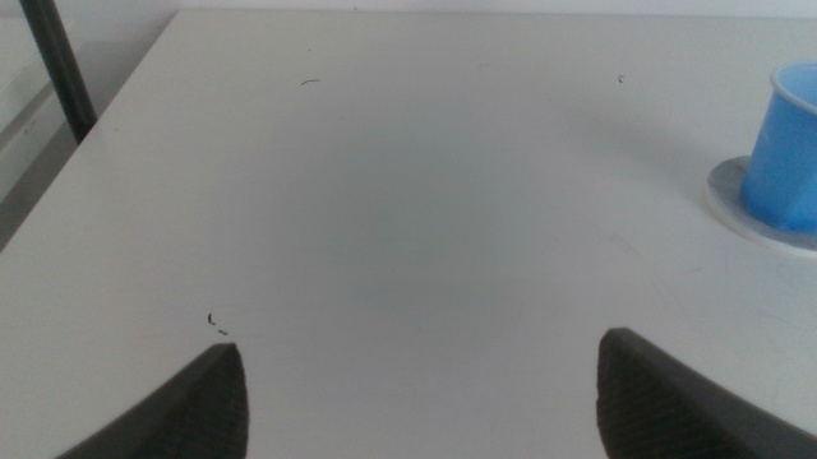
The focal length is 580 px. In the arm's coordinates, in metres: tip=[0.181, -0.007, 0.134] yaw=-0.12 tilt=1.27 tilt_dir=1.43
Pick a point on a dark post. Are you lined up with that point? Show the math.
Dark post: pixel (54, 64)
Spot straight below the gripper: below the picture
Error right in the picture ≈ -0.231 m
Error up in the picture ≈ 0.295 m
Picture right, in the arm's axes = (cos(yaw), sin(yaw)) = (cos(-0.12), sin(-0.12)) = (0.993, -0.120)
Picture up, in the arm's axes = (-sin(yaw), cos(yaw)) = (0.120, 0.993)
Move = error right * picture right + error up * picture up = -0.231 * (0.993, -0.120) + 0.295 * (0.120, 0.993) = (-0.194, 0.321) m
New position = tip + move = (0.181, -0.007) + (-0.194, 0.321) = (-0.013, 0.314) m
Distance to move = sqrt((-0.194)^2 + 0.321^2) = 0.375 m
Lined up (within 0.02 m)? 0.375 >= 0.02, so no
